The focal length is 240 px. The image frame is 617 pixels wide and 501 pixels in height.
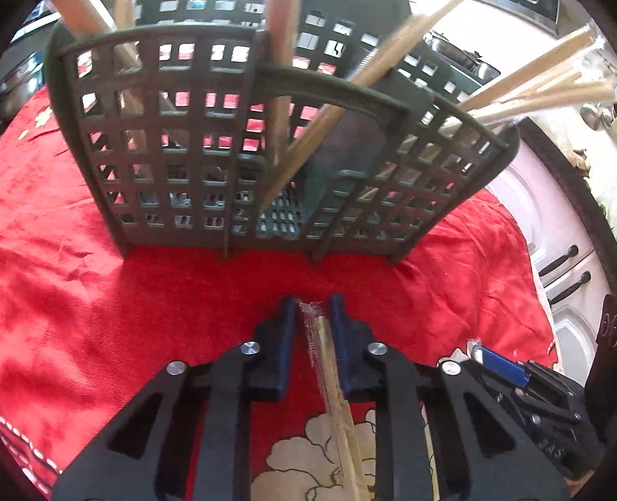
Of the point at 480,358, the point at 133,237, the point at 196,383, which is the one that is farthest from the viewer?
the point at 480,358

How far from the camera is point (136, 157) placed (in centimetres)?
6.2

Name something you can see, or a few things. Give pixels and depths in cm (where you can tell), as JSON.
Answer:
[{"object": "red cloth", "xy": [75, 318]}, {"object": "dark caddy", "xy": [216, 154], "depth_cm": 7.0}]

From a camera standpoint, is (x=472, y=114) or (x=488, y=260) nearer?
(x=472, y=114)

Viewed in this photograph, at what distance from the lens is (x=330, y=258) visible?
14.2cm

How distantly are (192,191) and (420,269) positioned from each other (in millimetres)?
147

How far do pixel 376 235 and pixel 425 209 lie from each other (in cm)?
3.2

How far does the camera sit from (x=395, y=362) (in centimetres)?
7.1

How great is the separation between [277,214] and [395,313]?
9.2cm

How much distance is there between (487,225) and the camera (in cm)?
21.8

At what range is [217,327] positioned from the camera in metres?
0.099

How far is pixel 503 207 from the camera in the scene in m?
0.276

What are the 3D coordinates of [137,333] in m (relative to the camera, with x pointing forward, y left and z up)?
(0.083, 0.076, -0.037)

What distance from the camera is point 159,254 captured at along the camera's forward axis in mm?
107

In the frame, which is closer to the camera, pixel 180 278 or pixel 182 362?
pixel 182 362

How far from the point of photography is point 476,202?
0.242m

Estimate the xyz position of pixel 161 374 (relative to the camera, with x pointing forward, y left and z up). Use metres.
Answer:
(0.063, 0.050, -0.043)

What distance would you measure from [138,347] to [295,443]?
3.13 inches
